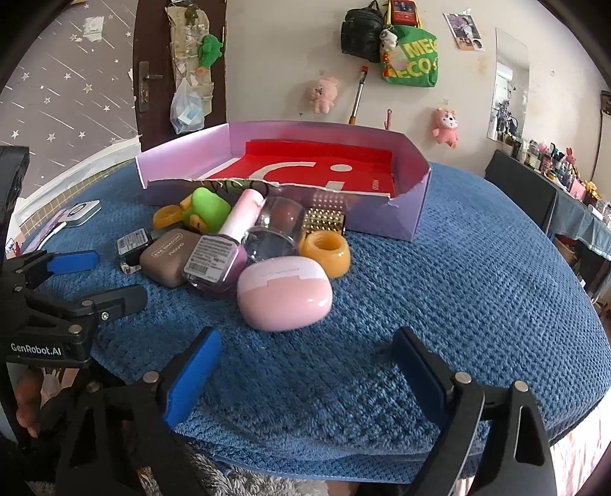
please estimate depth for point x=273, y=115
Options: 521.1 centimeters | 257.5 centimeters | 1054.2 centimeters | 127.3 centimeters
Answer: 127.3 centimeters
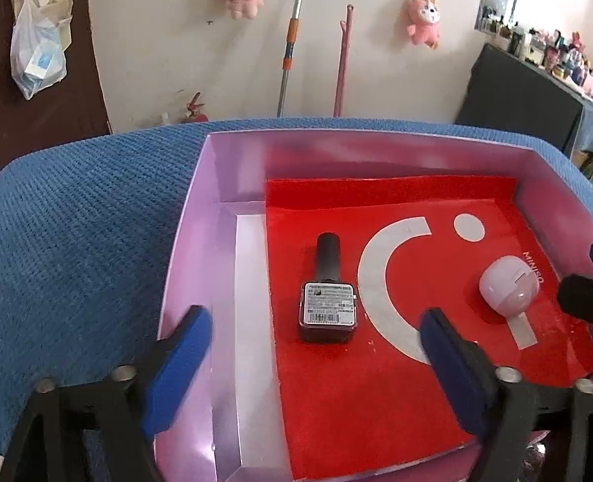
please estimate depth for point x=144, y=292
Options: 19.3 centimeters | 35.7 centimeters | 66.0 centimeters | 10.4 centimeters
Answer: 19.3 centimeters
